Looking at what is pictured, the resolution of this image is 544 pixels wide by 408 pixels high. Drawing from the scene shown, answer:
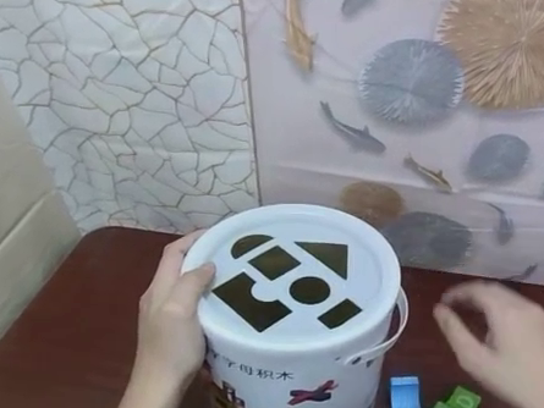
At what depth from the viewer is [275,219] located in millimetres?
540

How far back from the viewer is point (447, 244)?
2.354 feet

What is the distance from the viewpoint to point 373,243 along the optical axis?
1.668 feet

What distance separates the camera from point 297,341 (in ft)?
1.444

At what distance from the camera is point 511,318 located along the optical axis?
436 millimetres

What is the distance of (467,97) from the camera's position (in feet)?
1.820

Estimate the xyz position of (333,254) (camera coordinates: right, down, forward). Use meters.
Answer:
(0.053, 0.049, 0.511)

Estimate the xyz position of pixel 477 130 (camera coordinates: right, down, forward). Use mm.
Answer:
(206, -83, 580)

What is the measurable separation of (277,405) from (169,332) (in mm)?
118

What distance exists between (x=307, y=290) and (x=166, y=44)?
0.316 meters

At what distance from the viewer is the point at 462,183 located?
631mm

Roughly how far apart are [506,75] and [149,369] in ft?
1.349

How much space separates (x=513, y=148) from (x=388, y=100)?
0.140m

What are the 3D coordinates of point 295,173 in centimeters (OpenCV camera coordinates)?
(2.9, -3.9, 70.3)

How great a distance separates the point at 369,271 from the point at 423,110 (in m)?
0.201

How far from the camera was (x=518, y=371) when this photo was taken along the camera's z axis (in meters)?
0.411

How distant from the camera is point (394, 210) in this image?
701mm
